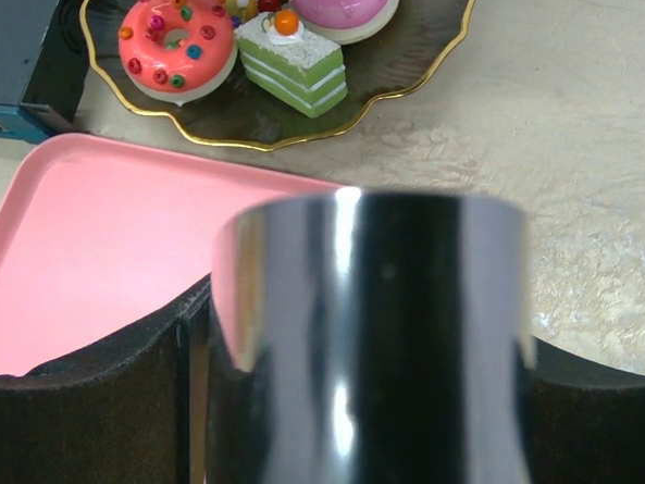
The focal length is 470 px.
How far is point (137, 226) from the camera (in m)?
0.283
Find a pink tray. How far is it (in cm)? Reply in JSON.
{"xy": [115, 209], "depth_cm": 28.8}
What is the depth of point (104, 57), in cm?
28.3
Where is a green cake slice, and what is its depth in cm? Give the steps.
Location: (295, 70)
Opposite edges: (238, 29), (346, 94)
Size in pixels = √((346 - 238)² + (94 - 29)²) = 126 px
True size ≈ 7.2 cm
Distance from the camera = focal length · true size / size in pixels = 470 · 7.2 / 126 = 26.9 cm
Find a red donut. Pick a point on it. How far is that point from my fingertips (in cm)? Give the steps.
Where the fingertips would meet: pixel (320, 279), depth ≈ 15.0 cm
Red donut: pixel (176, 46), depth ≈ 26.3 cm
Forward = object depth - fingertip depth = 26.3 - 15.0 = 11.3 cm
Right of the fingertips ≈ -8.2 cm
Down from the fingertips ≈ -11.8 cm
Total distance = √(forward² + right² + down²) = √(11.3² + (-8.2)² + (-11.8)²) = 18.3 cm
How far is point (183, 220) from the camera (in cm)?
28.1
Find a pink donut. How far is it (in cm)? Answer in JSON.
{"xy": [344, 0], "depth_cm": 27.5}
